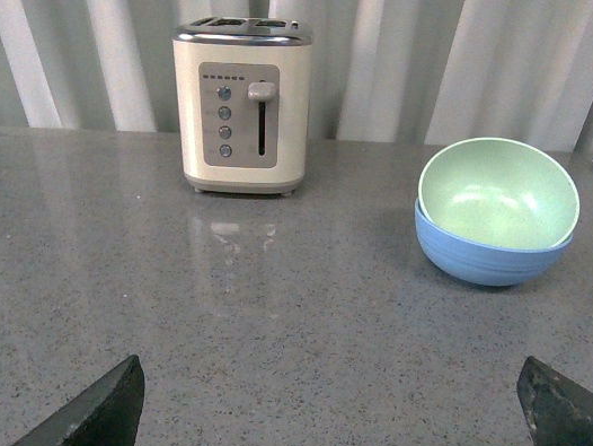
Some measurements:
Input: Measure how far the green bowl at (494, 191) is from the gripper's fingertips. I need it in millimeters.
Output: 400 millimeters
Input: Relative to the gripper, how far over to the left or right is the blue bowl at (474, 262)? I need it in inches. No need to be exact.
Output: right 6 inches
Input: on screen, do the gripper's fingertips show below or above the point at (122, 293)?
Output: below
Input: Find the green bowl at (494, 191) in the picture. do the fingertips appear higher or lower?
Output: lower
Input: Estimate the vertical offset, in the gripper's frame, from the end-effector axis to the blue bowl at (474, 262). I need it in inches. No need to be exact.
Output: down 4 inches
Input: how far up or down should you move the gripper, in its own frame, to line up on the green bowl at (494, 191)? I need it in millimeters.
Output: down 75 millimeters
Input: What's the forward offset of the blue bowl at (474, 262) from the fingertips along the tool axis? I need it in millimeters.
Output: 245 millimeters
